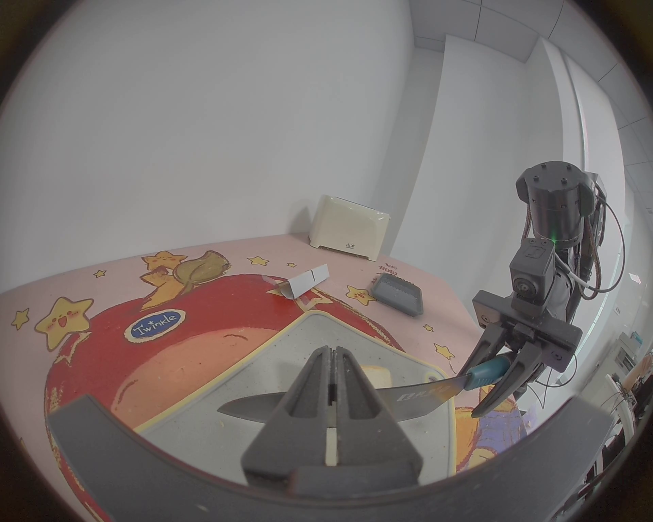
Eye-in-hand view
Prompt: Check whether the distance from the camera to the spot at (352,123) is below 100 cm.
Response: Yep.

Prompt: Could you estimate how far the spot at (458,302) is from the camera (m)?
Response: Around 0.434 m.

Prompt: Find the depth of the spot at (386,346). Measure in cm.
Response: Its depth is about 19.7 cm.

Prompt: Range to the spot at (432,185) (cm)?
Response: 111.9 cm, roughly.

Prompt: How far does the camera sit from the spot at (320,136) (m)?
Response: It's 0.515 m away.

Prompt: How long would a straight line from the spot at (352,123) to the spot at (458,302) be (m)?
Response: About 0.808 m, straight-line.

